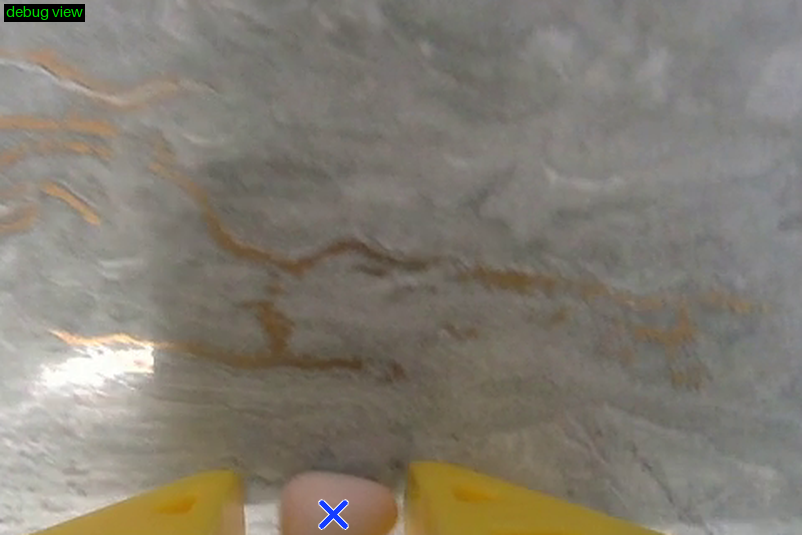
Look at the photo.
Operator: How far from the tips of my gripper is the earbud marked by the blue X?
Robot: Measured from the fingertips, the earbud marked by the blue X is 0.4 cm away.
